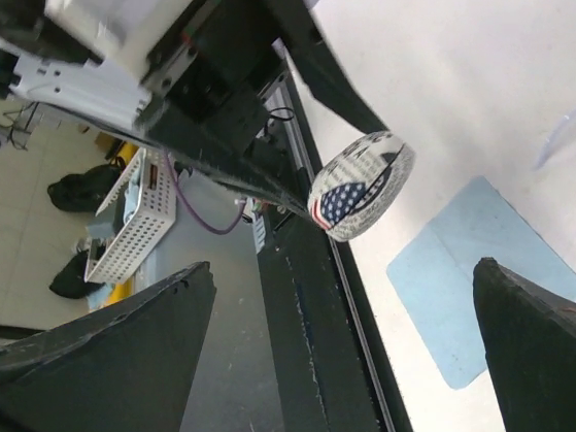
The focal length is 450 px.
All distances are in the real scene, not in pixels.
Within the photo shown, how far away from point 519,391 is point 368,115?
18.5cm

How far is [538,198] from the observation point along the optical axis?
328mm

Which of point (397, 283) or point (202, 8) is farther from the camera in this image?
point (397, 283)

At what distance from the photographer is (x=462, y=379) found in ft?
1.098

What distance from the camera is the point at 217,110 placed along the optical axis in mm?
263

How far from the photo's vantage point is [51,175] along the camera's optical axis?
300.2 centimetres

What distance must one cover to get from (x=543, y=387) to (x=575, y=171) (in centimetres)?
28.4

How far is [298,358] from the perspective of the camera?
0.502m

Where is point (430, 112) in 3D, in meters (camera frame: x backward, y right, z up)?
(-0.453, 0.150, 0.110)

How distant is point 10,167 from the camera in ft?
9.399

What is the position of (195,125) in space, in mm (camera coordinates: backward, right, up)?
(-229, -46, 46)

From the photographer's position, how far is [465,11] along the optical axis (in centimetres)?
45.5

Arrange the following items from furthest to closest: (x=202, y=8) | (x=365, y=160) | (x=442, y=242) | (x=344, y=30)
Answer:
(x=344, y=30)
(x=442, y=242)
(x=202, y=8)
(x=365, y=160)

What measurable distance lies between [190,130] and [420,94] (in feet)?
1.071

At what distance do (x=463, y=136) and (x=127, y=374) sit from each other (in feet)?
1.276

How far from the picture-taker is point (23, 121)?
0.867 meters

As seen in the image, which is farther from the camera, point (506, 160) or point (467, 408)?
point (506, 160)

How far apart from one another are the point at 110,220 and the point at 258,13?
847 millimetres

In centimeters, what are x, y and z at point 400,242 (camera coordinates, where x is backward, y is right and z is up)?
(-43.3, 11.2, -2.7)

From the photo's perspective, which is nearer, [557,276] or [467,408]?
[557,276]

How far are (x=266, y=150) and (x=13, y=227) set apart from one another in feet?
8.357

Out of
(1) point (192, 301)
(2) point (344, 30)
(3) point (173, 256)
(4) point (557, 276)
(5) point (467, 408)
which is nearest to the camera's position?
(1) point (192, 301)

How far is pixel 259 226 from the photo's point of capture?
65.8cm
